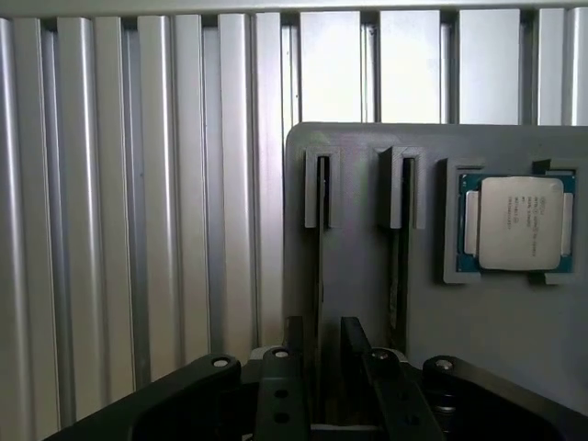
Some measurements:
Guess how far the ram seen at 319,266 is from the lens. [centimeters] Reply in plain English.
Along the camera's viewing axis, the ram seen at 319,266 is 16.2 centimetres out.

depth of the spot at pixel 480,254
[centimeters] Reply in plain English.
The camera sees the spot at pixel 480,254 at a depth of 16.2 centimetres.

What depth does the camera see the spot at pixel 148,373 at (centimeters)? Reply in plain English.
Relative to the camera, the spot at pixel 148,373 sits at a depth of 18.8 centimetres.

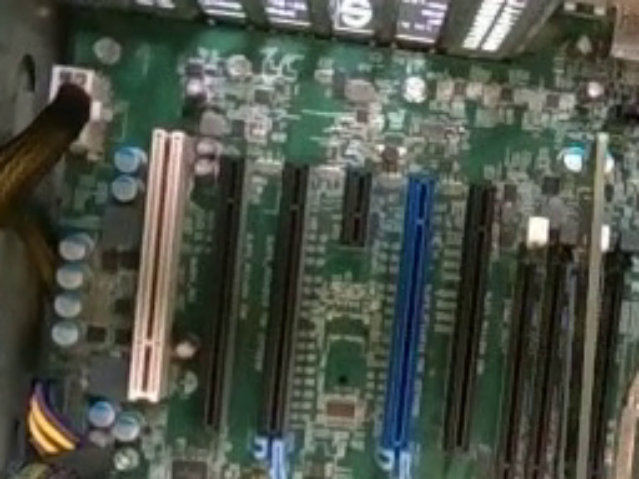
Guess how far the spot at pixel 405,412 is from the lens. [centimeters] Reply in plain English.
Along the camera's viewing axis, the spot at pixel 405,412 is 32.5 centimetres out.

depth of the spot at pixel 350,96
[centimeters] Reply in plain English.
The camera sees the spot at pixel 350,96 at a depth of 33.7 centimetres.

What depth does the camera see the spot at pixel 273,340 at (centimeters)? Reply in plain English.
Relative to the camera, the spot at pixel 273,340 sits at a depth of 33.2 centimetres.

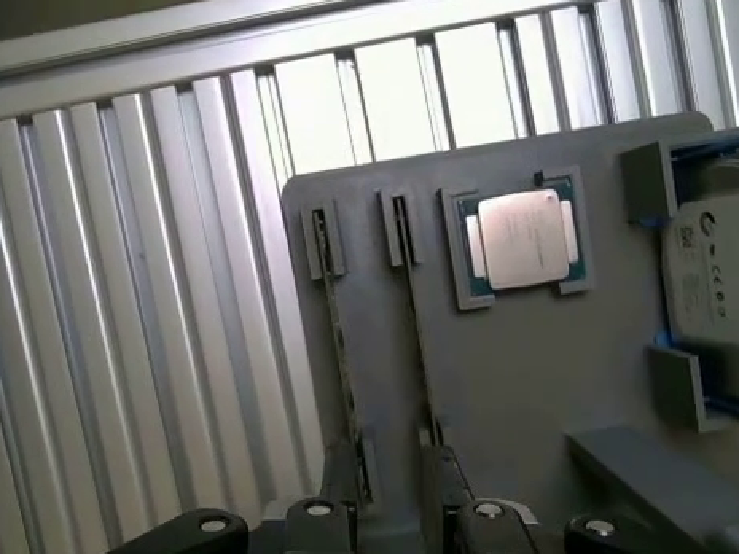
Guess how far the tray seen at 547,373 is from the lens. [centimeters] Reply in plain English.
Along the camera's viewing axis, the tray seen at 547,373 is 30.5 centimetres out.

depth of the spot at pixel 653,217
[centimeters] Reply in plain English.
The camera sees the spot at pixel 653,217 at a depth of 28.2 centimetres.

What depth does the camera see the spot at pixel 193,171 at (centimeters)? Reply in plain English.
Relative to the camera, the spot at pixel 193,171 sits at a depth of 30.6 centimetres.

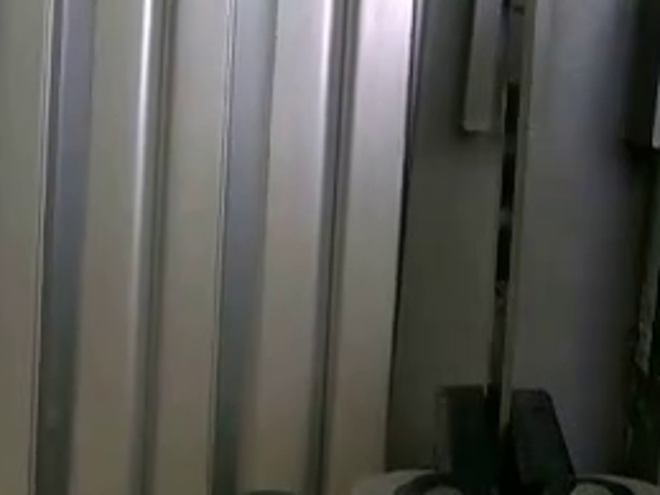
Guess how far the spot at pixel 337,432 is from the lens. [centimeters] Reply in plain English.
Along the camera's viewing axis, the spot at pixel 337,432 is 22.9 centimetres out.

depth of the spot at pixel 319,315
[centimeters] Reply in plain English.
The camera sees the spot at pixel 319,315 at a depth of 22.7 centimetres.

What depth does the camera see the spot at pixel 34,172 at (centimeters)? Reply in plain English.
Relative to the camera, the spot at pixel 34,172 sits at a depth of 22.7 centimetres.

